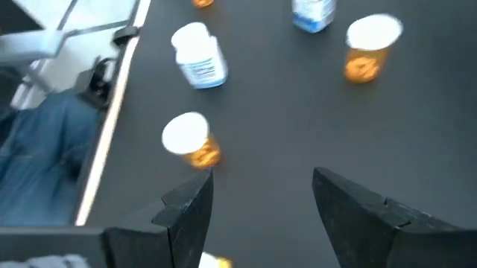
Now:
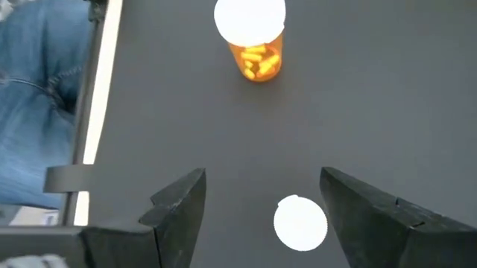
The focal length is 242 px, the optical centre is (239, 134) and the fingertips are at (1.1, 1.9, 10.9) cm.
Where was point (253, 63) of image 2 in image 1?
[201, 155]
